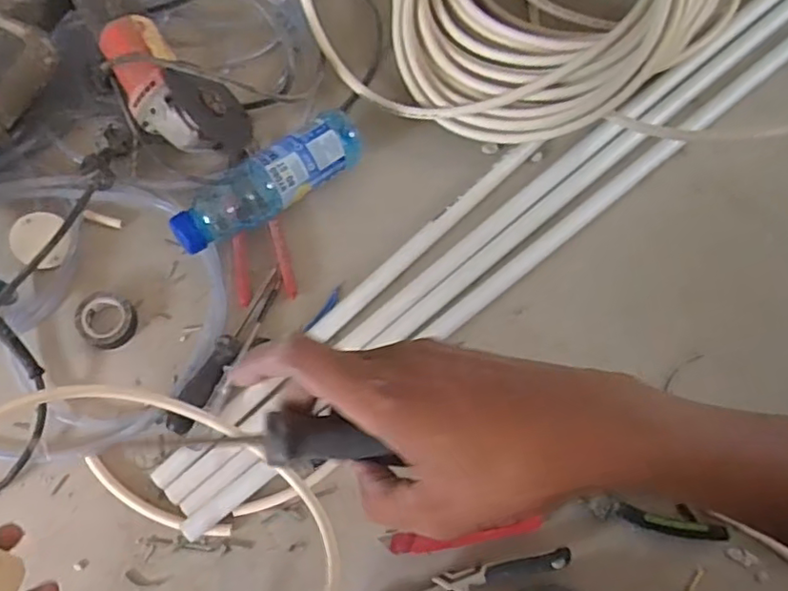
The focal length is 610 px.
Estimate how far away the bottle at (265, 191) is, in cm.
63.1
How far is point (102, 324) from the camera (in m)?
0.621
